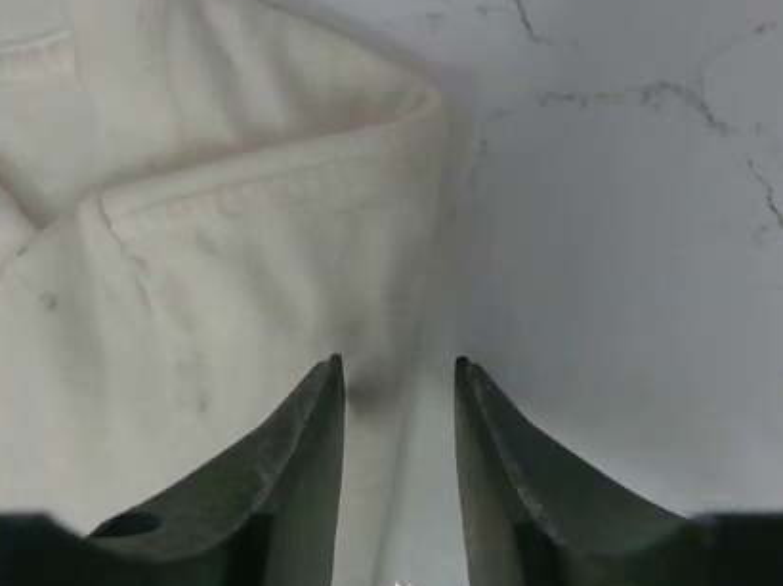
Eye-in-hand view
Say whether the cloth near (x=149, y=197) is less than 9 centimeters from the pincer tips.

yes

